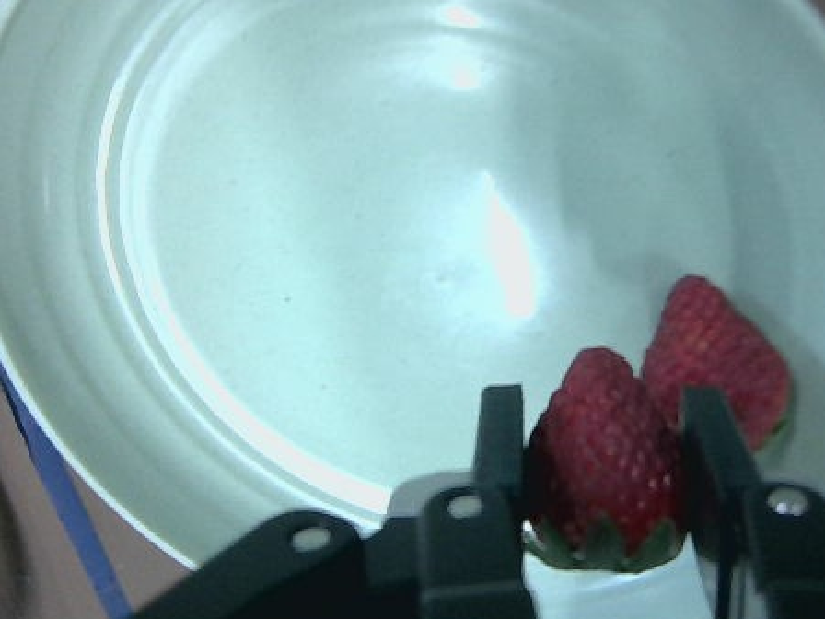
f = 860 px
Q1. Distance the end effector must still advance to come level with the plate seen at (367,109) in centimeters? Leave out the unit.
A1. 3.3

Q2. to point at the plate how must the gripper move in left right and up down
I need it in centimeters. Leave out the unit. Count right and up as positive.
A2. (-4.9, 5.8)

